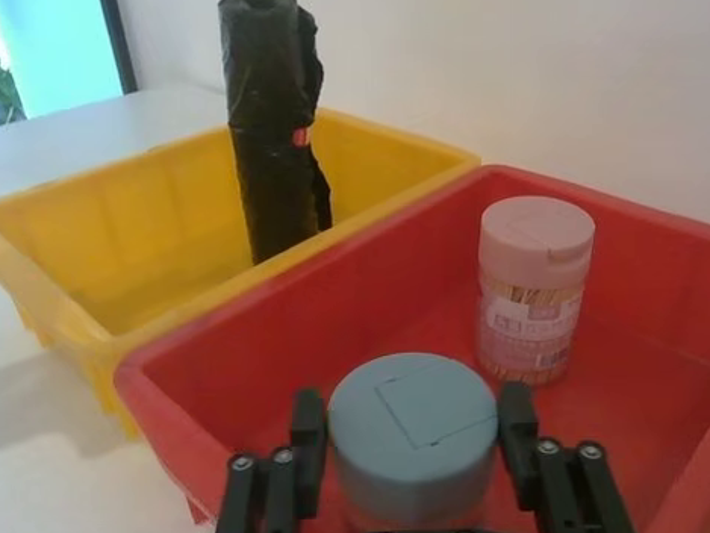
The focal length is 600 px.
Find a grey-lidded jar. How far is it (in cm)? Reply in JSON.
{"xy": [411, 427], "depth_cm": 16.1}
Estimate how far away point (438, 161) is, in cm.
36.2
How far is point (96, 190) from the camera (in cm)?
35.2
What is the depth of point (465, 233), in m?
0.338
